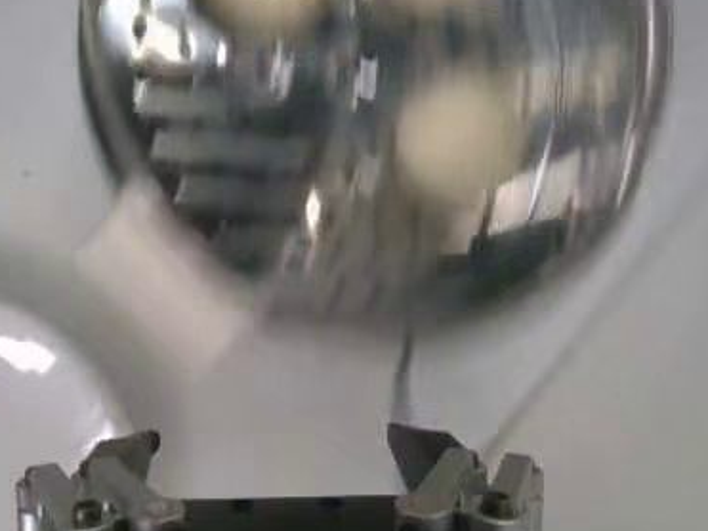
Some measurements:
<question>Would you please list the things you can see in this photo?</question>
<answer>I can see a shiny, rounded metal object, part of a glossy white rounded object, a pale surface, and the gripper's two fingers.</answer>
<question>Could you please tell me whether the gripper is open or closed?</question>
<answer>The gripper is open, with a wide gap between its two fingers.</answer>
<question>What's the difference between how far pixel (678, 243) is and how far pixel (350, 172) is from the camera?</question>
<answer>30.0 cm</answer>
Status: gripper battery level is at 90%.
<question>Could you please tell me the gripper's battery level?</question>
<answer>It is at 90%.</answer>
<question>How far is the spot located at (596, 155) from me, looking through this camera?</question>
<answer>37.4 cm</answer>
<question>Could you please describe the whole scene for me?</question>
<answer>A shiny, rounded metal object fills much of the upper part of the view, with blurry reflections across its surface. Part of a glossy white rounded object shows at the lower left, and the surface around them is pale. The two dark gripper fingers are visible along the bottom edge.</answer>
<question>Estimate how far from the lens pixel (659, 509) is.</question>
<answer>65.4 cm</answer>
